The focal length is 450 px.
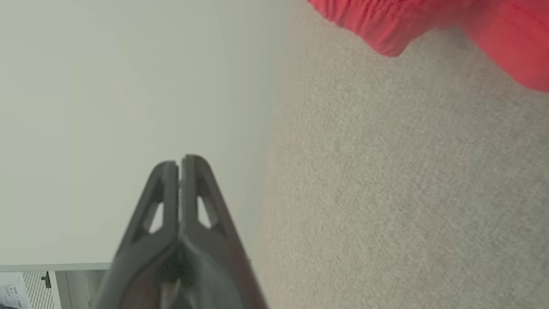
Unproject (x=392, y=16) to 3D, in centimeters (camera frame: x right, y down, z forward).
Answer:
(3.5, -4.3, 14.7)

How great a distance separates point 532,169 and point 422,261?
7.7 centimetres

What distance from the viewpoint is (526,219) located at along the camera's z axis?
0.595 feet

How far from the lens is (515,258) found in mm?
187

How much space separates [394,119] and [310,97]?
0.398 feet

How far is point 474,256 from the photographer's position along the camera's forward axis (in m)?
0.205

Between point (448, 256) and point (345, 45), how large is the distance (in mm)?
144

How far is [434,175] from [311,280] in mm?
184

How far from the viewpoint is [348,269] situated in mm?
309

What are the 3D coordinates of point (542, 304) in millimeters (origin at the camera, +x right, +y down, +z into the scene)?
(91, 52, 179)

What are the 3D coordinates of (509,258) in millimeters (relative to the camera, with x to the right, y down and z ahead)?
(85, 38, 190)

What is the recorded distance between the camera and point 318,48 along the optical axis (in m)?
0.347

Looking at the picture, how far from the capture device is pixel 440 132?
0.219m

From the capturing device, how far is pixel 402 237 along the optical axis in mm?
250

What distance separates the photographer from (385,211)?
0.263m

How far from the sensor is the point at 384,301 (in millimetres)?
270

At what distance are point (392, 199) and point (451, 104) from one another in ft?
0.212
